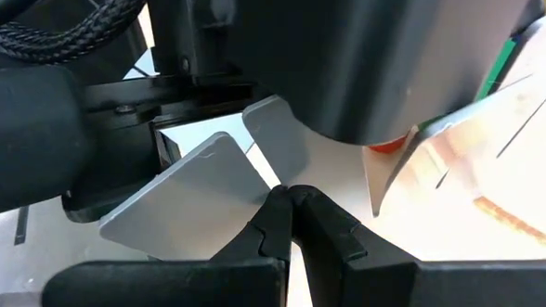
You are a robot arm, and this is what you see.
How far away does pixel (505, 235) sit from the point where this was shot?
221 mm
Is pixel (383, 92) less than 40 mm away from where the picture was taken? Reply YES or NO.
NO
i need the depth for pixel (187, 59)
100 mm
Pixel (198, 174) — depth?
97 mm
